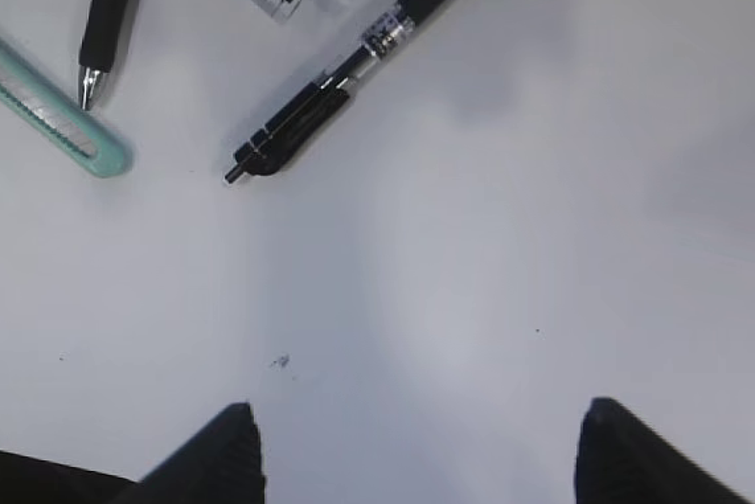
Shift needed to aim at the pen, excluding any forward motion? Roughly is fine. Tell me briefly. Jog 2 centimetres left and 4 centimetres up.
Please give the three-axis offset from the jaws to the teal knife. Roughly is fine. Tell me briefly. Roughly 13 centimetres left, 3 centimetres up and 16 centimetres forward.
